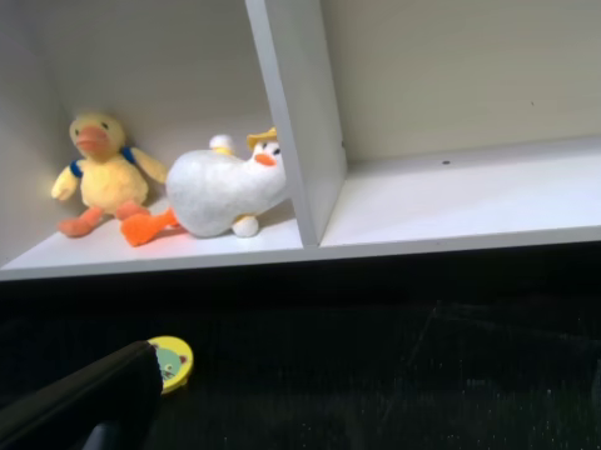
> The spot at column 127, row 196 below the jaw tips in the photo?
No.
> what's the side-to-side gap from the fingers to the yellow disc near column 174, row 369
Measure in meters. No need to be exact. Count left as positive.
+0.04
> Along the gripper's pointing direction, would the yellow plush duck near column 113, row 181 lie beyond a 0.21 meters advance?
Yes.
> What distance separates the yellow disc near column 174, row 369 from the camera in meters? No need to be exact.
0.09
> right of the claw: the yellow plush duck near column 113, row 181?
No.
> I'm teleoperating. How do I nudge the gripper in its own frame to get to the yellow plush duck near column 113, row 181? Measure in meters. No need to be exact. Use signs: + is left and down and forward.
(+0.26, +0.08, +0.32)
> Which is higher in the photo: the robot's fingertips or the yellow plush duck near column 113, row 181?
The yellow plush duck near column 113, row 181.
